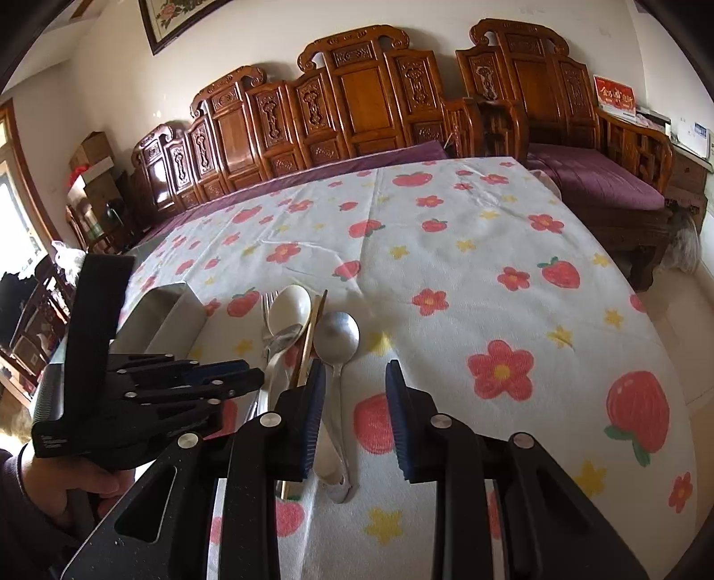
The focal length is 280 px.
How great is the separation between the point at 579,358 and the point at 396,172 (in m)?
0.497

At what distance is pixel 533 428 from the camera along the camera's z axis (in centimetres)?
14.7

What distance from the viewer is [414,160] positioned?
2.887 ft

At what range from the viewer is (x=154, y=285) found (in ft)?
1.570

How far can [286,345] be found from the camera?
24.4 centimetres

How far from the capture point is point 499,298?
0.236m

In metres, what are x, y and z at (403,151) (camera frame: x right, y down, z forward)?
(0.197, -0.616, 1.005)

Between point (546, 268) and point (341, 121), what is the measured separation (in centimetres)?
114.6

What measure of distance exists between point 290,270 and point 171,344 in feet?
0.598

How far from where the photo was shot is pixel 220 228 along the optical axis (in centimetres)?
58.4

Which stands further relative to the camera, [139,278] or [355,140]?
[355,140]

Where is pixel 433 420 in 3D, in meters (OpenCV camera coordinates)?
(0.024, 0.037, 0.078)

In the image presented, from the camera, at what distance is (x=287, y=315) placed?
0.912ft

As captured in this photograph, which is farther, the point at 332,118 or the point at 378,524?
the point at 332,118

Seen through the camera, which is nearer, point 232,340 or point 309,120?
point 232,340

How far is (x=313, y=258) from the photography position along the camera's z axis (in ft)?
1.200

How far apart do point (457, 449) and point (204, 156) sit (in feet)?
5.618

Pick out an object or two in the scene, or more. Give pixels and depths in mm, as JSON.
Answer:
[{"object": "large steel spoon", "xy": [337, 335], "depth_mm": 241}]
